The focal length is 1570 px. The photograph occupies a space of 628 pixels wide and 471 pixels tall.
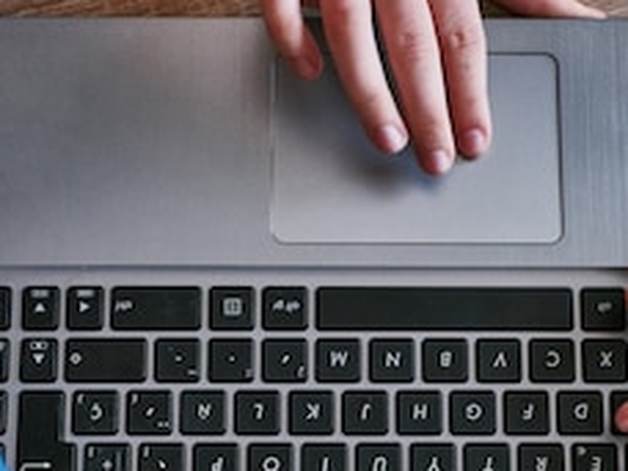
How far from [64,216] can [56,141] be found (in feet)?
0.10

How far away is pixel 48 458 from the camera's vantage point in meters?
0.58

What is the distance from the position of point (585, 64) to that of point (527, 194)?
59 mm

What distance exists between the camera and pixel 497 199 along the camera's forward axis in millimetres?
607

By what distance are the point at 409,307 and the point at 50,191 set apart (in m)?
0.14

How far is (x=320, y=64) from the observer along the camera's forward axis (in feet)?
2.04

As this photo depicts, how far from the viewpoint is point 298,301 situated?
1.95 feet

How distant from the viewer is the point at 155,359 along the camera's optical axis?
59cm

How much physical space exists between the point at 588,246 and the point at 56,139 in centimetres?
21

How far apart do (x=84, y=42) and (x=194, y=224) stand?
87 mm

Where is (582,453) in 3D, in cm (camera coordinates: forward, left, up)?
(58, -10, -8)

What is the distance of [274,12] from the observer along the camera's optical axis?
1.99 feet

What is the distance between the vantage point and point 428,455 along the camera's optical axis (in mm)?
579

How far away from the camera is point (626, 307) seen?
1.95 feet

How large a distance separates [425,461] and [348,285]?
73 millimetres

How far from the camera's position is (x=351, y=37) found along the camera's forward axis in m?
0.62

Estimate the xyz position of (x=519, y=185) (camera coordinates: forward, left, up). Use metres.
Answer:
(0.61, -0.08, 0.02)

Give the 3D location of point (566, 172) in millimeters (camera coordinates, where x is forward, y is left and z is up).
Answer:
(611, -98, 25)
